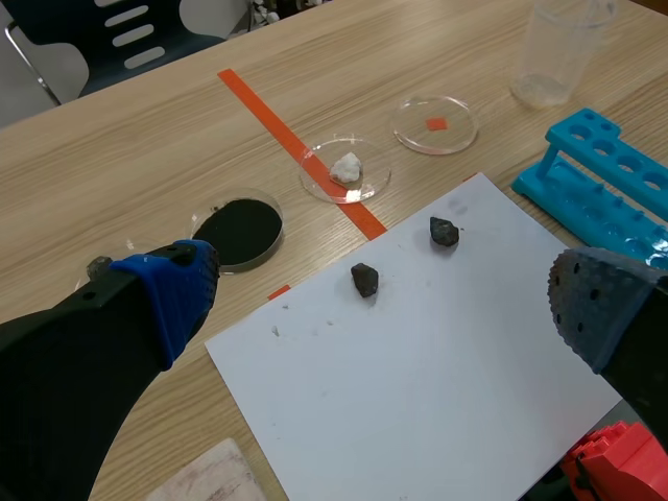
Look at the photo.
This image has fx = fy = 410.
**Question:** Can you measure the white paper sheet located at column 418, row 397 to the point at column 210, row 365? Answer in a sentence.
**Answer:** I'd say 15.5 centimeters.

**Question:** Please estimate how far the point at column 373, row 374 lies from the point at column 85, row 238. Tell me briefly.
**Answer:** Straight line: 29.3 centimeters.

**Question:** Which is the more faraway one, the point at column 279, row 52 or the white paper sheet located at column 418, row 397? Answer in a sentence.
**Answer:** That would be the point at column 279, row 52.

